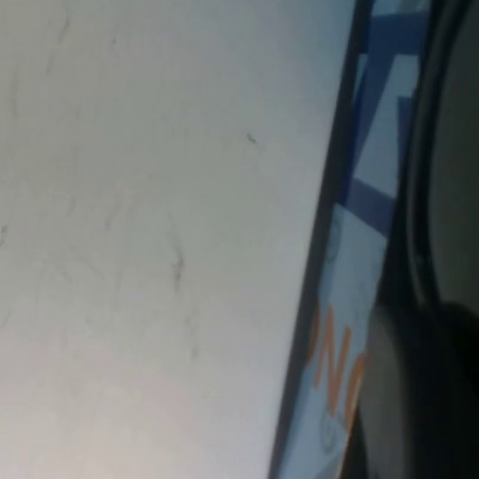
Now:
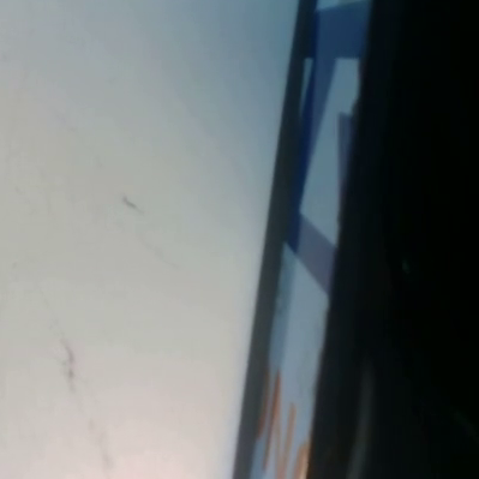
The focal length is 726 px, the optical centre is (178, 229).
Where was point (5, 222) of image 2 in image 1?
[148, 142]
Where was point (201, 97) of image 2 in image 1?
[322, 62]
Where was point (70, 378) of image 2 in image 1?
[176, 279]
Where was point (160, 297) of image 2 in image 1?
[260, 221]
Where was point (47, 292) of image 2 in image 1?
[171, 204]
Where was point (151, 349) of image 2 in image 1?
[246, 264]
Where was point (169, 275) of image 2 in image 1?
[271, 204]
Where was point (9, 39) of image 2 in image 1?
out of view
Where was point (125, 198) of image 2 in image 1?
[247, 136]
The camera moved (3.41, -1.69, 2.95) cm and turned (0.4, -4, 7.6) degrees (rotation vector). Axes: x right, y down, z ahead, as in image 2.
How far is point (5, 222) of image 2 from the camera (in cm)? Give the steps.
Match in image 1: (148, 142)
Lens distortion: small
With the camera's turn undone = (148, 142) rotated by (-0.4, 4, -7.6) degrees = (188, 149)
Disparity in x = 188 - 5 = 183 px
Pixels from centre = 188 - 178 = 10 px
Depth = (focal length * move right - pixels from centre * move ahead) / disparity = (726 * 3.41 - 10 * 2.95) / 183 = (2475.66 - 29.5) / 183 = 2446.16 / 183 = 13.4 cm
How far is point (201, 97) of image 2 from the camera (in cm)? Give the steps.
Match in image 1: (322, 62)
Lens distortion: small
With the camera's turn undone = (322, 62) rotated by (-0.4, 4, -7.6) degrees = (352, 44)
Disparity in x = 352 - 201 = 151 px
Pixels from centre = 352 - 178 = 174 px
Depth = (focal length * move right - pixels from centre * move ahead) / disparity = (726 * 3.41 - 174 * 2.95) / 151 = (2475.66 - 513.3) / 151 = 1962.36 / 151 = 13.0 cm
